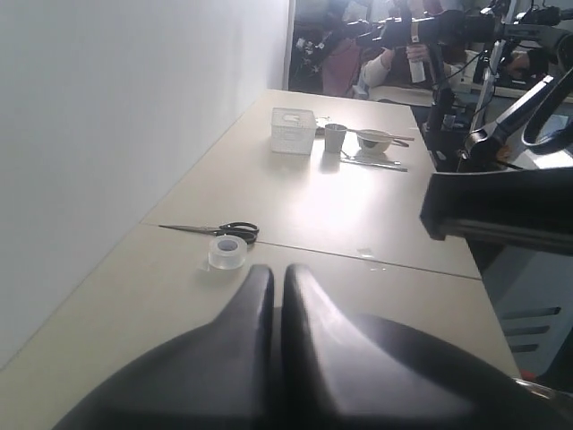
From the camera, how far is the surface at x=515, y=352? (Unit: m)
1.270 m
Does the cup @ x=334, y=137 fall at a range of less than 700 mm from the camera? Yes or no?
no
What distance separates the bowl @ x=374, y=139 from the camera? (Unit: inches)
51.4 in
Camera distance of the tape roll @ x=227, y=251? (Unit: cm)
77.8 cm
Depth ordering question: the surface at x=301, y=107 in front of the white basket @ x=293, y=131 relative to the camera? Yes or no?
no
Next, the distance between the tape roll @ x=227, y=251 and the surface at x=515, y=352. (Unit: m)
0.969 m
